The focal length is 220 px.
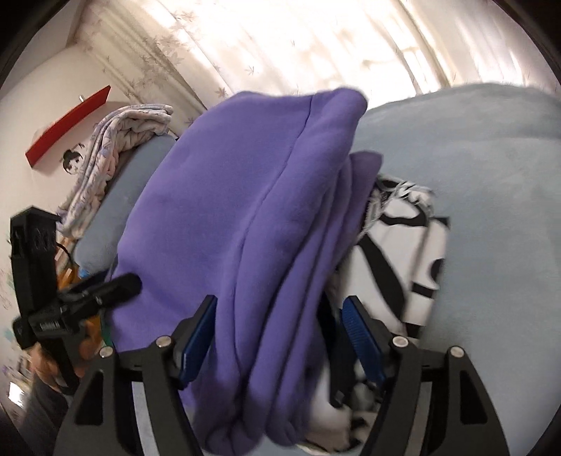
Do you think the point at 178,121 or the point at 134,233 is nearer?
the point at 134,233

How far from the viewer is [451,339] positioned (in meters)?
0.177

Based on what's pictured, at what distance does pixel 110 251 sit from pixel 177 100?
906 mm

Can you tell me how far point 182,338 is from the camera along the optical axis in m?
0.075

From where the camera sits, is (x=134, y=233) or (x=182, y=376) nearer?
(x=182, y=376)

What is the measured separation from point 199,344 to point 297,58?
1024 millimetres

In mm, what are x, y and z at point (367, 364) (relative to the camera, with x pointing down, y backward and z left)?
(52, -74, -36)

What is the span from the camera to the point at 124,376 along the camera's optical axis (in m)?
0.057

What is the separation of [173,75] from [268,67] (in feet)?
1.708

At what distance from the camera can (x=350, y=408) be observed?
8.6cm

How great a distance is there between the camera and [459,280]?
0.210 meters

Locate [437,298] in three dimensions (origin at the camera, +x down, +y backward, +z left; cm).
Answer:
(7.6, -22.1, -20.6)

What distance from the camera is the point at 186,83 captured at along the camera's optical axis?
81.5 cm

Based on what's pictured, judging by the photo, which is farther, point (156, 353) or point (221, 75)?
point (221, 75)

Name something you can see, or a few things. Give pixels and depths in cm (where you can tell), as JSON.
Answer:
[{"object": "black-and-white garment", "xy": [403, 252]}, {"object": "pale quilt", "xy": [115, 154], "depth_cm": 55.9}]

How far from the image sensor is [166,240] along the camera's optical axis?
0.434 feet

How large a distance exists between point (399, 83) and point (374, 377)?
990mm

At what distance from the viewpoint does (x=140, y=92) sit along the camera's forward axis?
890mm
